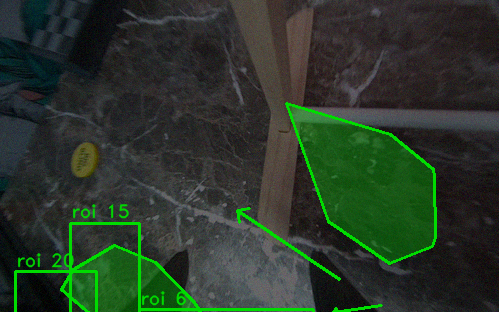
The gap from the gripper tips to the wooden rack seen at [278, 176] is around 0.085 m.
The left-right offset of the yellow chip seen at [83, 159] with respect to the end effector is 0.247 m to the left.
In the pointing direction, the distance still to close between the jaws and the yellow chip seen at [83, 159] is 0.170 m.
